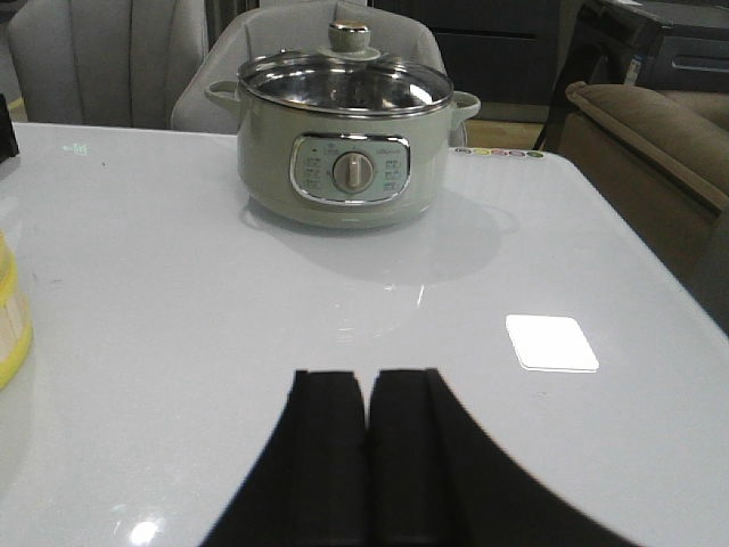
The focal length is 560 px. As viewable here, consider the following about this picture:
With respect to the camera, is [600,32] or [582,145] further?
[600,32]

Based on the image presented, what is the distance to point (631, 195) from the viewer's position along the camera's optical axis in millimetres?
1339

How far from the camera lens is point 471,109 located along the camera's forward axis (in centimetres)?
63.7

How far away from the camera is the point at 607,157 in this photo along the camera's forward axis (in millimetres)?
1456

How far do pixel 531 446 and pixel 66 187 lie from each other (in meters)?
0.580

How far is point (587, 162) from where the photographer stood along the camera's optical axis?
1564mm

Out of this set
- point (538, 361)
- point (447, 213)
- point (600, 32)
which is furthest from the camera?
point (600, 32)

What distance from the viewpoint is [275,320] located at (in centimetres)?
48.2

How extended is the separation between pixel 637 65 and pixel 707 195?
2.534 feet

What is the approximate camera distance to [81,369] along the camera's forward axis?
0.419m

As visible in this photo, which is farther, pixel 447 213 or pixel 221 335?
pixel 447 213

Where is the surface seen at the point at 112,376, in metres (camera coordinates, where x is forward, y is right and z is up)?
(0.416, -0.183, -0.086)

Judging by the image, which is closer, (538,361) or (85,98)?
(538,361)

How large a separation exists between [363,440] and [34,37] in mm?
1557

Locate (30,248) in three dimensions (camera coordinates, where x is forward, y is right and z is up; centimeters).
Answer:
(54.9, -32.1, 1.1)

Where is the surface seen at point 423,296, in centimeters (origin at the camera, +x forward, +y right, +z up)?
(52.5, 5.8, -3.4)

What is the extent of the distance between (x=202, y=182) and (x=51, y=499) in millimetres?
441

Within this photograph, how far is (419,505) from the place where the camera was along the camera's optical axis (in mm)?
83

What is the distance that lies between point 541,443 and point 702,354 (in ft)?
0.665

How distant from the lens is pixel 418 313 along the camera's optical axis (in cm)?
50.1

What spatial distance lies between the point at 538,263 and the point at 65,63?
131.4 centimetres

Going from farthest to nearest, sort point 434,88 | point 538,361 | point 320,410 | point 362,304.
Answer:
1. point 434,88
2. point 362,304
3. point 538,361
4. point 320,410

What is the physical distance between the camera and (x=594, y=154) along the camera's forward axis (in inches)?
60.25
